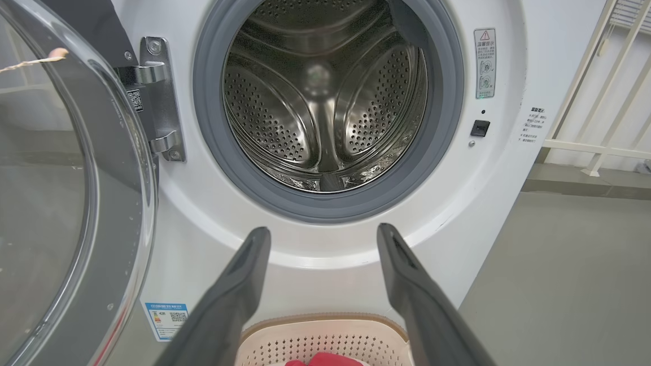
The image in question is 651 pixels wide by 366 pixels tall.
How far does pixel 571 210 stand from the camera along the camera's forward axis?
1.131 metres

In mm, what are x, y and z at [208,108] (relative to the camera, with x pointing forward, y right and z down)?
(312, -132, -83)

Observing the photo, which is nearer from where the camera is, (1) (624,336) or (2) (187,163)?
(2) (187,163)

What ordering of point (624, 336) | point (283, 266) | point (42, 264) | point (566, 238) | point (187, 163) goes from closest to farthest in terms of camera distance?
point (42, 264) < point (187, 163) < point (283, 266) < point (624, 336) < point (566, 238)

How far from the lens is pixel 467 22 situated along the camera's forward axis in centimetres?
29.1

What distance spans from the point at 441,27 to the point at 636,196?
1597mm

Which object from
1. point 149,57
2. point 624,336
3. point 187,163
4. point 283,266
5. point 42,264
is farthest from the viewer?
point 624,336

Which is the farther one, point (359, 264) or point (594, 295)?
point (594, 295)

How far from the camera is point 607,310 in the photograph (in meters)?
0.664

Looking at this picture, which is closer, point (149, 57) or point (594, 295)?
point (149, 57)

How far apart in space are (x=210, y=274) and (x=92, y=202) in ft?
0.783

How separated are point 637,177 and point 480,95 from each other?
1614 mm

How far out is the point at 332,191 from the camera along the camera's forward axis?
1.455 feet

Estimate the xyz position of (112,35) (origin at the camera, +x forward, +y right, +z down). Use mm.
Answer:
(219, -172, -119)

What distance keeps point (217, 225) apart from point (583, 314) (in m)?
0.881

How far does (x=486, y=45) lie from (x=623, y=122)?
4.796 ft

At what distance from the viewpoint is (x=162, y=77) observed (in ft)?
0.930

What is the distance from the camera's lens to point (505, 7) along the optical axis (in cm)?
28.2

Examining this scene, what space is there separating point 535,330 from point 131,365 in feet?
2.748

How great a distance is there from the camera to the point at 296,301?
46.9 centimetres

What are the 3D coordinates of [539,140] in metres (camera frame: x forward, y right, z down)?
(0.354, 0.283, -0.056)

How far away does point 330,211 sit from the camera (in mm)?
410

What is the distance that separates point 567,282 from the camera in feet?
2.454
